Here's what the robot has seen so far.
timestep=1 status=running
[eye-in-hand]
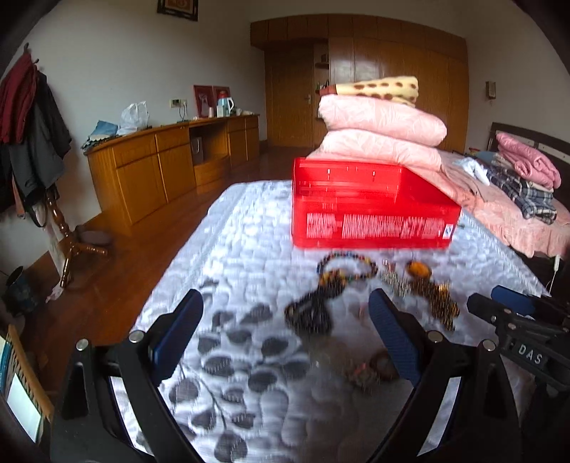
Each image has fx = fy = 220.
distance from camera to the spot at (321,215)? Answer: 25.6 centimetres
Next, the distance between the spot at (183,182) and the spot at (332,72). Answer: 282.5 centimetres
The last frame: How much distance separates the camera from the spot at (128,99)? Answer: 128.2 centimetres
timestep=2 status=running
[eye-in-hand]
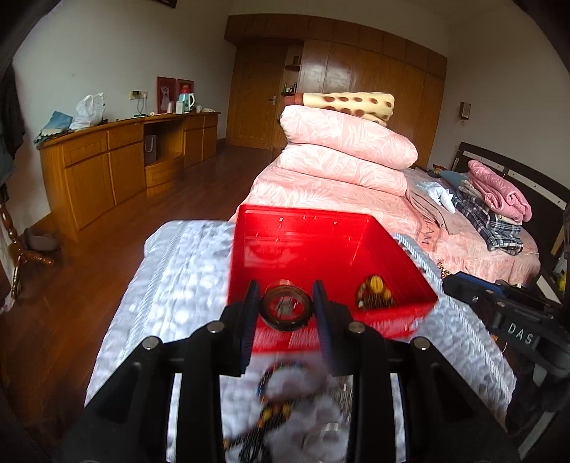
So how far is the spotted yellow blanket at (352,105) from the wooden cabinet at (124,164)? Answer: 155.4 centimetres
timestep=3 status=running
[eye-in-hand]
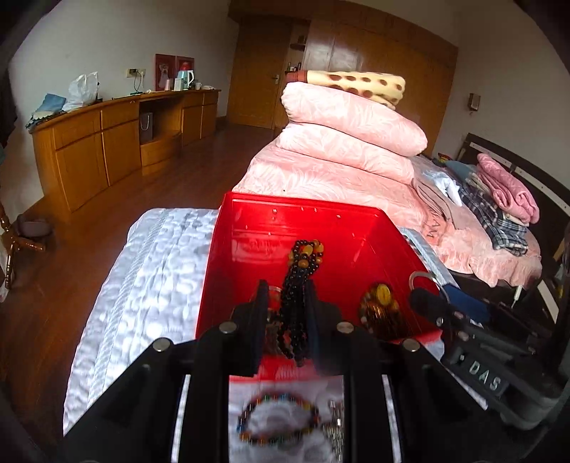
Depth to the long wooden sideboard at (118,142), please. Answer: 110.5 centimetres
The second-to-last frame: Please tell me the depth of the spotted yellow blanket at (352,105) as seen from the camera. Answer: 85.4 centimetres
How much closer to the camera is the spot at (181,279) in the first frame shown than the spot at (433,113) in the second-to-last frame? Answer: 234.6 centimetres
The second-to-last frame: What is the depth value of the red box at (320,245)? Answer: 41.5 centimetres
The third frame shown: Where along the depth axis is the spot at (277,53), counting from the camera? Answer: 279.6 centimetres
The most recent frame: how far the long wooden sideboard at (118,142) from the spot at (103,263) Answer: 89.4 centimetres
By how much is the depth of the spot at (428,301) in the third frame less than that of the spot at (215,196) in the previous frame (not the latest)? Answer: 168.9 centimetres
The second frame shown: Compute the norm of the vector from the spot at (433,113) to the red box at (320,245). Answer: 373.9 centimetres
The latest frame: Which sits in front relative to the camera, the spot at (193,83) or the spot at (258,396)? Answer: the spot at (258,396)
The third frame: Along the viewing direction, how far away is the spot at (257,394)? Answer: 15.7 centimetres
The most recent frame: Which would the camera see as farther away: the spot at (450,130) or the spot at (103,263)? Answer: the spot at (450,130)
